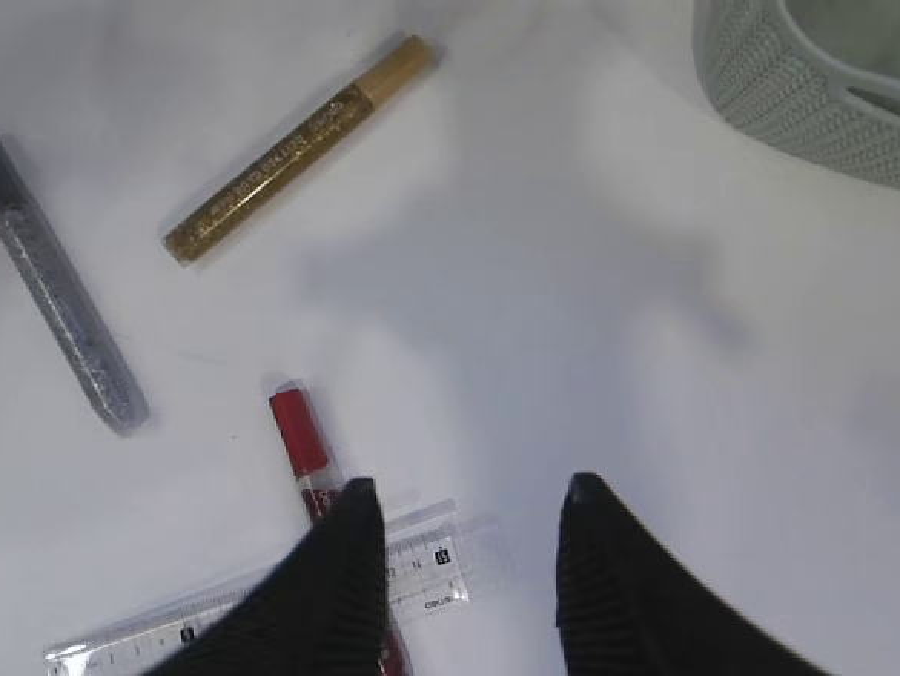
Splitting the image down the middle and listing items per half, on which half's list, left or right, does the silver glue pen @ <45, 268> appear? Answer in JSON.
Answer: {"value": "left"}
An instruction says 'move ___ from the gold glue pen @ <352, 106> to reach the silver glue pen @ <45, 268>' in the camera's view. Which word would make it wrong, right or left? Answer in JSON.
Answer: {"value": "right"}
